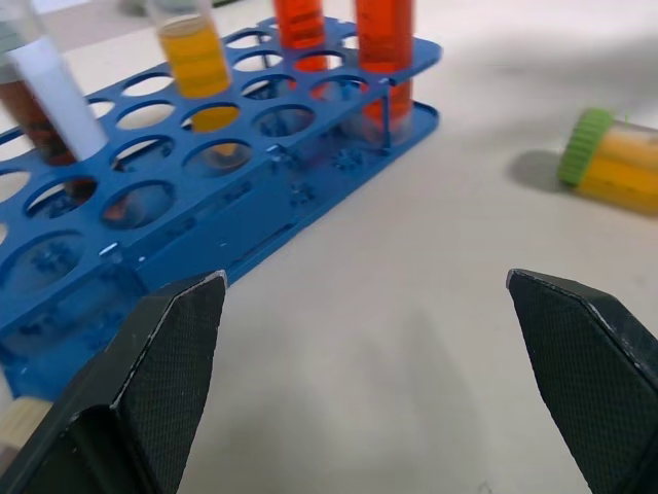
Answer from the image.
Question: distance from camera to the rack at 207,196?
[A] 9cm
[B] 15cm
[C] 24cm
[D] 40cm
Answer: [B] 15cm

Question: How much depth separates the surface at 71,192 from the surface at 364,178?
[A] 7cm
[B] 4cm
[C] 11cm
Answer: [B] 4cm

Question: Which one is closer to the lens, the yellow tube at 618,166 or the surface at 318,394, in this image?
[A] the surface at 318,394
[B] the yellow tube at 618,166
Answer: [A] the surface at 318,394

